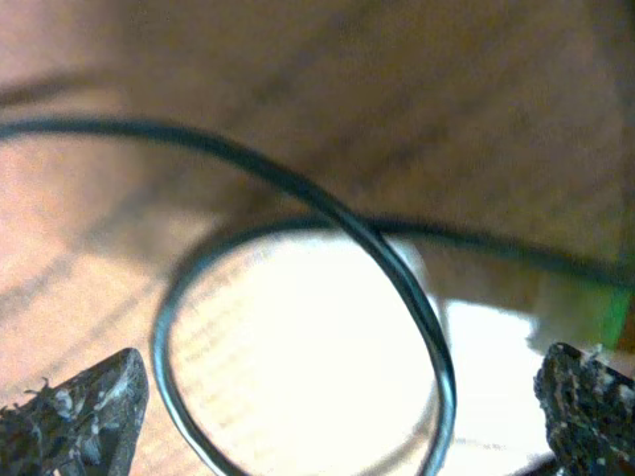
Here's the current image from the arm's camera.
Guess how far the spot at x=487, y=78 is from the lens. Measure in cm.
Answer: 8.0
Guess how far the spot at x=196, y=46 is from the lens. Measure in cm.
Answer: 9.1
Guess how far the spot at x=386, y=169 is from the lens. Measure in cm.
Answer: 9.2
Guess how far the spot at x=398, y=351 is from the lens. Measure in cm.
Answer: 11.1
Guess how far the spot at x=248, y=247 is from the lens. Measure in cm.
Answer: 10.9
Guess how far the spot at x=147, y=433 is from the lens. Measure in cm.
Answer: 15.1
